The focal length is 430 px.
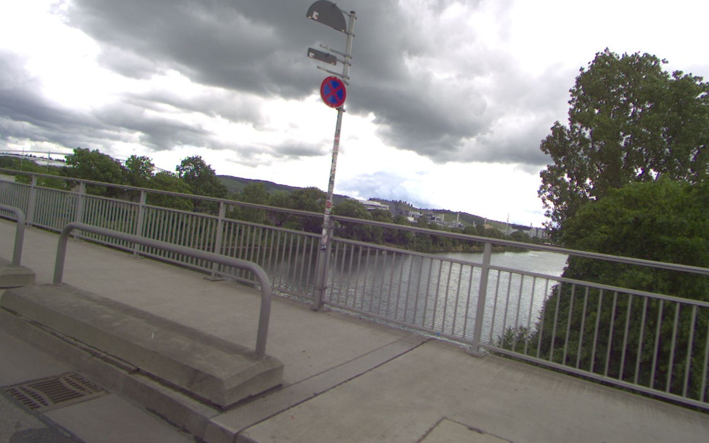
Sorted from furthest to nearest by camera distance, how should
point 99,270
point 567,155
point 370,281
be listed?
1. point 567,155
2. point 99,270
3. point 370,281

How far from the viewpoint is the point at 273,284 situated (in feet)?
21.9

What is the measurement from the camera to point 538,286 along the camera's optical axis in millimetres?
4568

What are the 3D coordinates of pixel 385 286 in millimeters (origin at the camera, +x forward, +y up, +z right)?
(5595, -817, 407)

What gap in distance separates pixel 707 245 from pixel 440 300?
899cm

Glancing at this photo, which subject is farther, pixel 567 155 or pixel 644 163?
pixel 567 155

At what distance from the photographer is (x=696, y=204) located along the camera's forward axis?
12.2 m

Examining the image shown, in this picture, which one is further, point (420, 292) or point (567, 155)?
point (567, 155)

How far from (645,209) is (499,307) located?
429 inches

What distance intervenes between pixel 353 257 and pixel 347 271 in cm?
20

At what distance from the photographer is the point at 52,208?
34.7ft

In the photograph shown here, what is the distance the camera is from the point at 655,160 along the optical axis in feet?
104

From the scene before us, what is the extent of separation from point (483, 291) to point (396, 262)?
1.18 meters

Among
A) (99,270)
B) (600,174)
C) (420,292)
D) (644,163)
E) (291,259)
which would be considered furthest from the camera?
(644,163)

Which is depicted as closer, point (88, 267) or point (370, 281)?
point (370, 281)

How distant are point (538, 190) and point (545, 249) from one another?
114 feet

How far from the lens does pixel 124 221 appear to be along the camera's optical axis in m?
8.77

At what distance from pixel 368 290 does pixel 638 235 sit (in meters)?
10.1

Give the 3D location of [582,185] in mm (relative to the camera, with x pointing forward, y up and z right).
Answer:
(37334, 3025, 20198)

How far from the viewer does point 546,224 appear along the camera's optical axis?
38332 mm

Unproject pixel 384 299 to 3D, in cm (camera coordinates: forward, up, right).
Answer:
(562, -98, 39)

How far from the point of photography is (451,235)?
5.13 metres

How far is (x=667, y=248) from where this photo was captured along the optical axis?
12.7 metres
